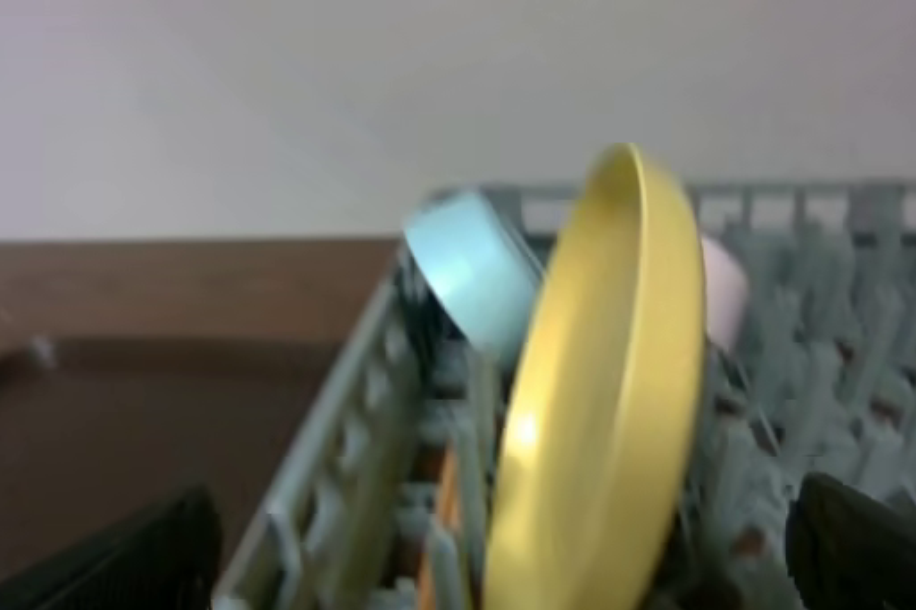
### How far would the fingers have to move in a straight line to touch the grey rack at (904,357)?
38.3 centimetres from the fingertips.

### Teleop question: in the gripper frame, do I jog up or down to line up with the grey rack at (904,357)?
The gripper should go down.

